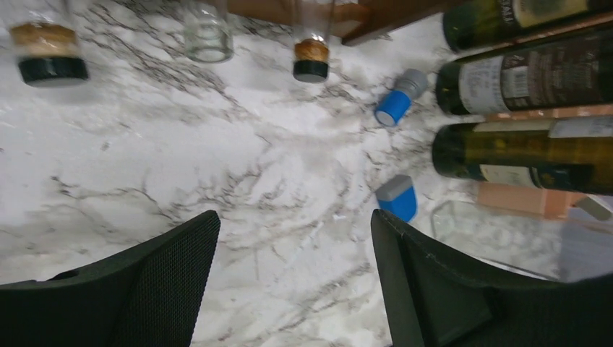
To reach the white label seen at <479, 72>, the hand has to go right.
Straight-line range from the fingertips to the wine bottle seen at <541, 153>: 28.3 centimetres.
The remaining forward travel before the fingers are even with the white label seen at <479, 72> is 23.0 centimetres.
